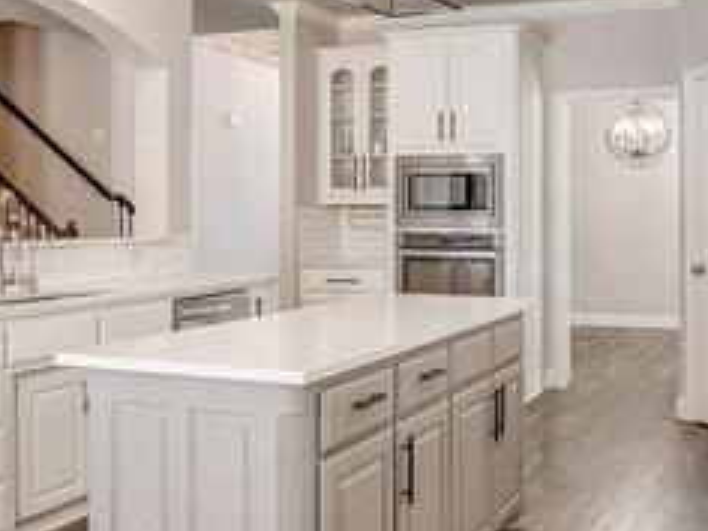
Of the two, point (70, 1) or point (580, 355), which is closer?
point (70, 1)

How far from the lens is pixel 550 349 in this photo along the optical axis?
631cm

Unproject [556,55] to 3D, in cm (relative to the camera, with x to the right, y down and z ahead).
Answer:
(137, -141, 623)

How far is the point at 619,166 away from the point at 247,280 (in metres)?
5.43

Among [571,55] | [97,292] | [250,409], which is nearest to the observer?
[250,409]

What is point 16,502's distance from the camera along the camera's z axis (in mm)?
3621

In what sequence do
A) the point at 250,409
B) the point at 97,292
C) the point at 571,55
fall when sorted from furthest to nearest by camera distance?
1. the point at 571,55
2. the point at 97,292
3. the point at 250,409

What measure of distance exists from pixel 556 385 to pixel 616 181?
3.55 metres

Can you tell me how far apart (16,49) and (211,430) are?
6137 millimetres

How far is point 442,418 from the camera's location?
2871 millimetres

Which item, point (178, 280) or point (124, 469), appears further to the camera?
point (178, 280)

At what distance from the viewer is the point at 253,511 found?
220 centimetres

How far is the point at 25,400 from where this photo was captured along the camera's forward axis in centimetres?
363

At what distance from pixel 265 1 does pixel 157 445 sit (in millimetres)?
4465

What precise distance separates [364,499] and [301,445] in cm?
35

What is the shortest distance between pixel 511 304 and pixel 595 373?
361 cm

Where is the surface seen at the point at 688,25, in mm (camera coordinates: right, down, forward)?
(1914, -1371, 5203)

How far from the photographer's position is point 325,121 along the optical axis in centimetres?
647

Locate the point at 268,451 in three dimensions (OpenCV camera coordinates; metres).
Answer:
(-0.18, 0.41, 2.17)

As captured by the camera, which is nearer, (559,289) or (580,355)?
(559,289)

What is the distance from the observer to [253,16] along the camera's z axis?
265 inches

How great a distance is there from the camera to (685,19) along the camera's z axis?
17.1ft

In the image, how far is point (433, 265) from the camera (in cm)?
579
